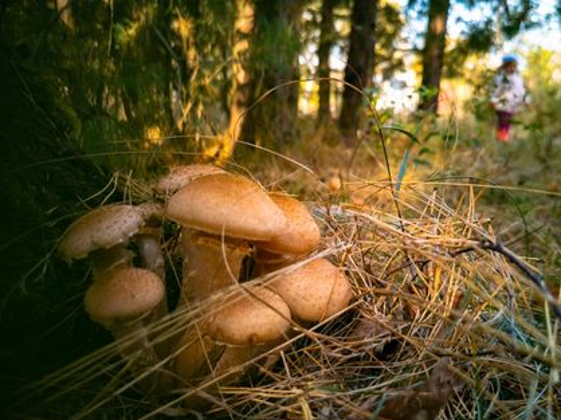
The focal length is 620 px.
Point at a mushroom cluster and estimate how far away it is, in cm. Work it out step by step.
Pixel: (204, 275)
Opposite edges: (65, 259), (338, 270)
Size in the image = sqrt((338 - 65)**2 + (270 - 259)**2) = 273 px
True size ~ 14.6 cm
Depth = focal length * true size / size in the image = 620 * 14.6 / 273 = 33.2 cm
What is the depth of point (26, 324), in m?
0.325
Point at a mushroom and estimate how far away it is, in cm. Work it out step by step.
Pixel: (219, 224)
Opposite edges: (184, 301), (244, 177)
Size in the image = sqrt((244 - 184)**2 + (301 - 177)**2) = 138 px
True size ~ 7.0 cm
Depth = focal length * true size / size in the image = 620 * 7.0 / 138 = 31.4 cm
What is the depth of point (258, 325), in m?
0.315
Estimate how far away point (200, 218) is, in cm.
30.6
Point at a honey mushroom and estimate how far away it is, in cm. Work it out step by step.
Pixel: (120, 269)
Opposite edges: (108, 205), (148, 387)
Size in the image = sqrt((148 - 108)**2 + (387 - 205)**2) = 186 px
True size ~ 9.5 cm
Depth = focal length * true size / size in the image = 620 * 9.5 / 186 = 31.7 cm
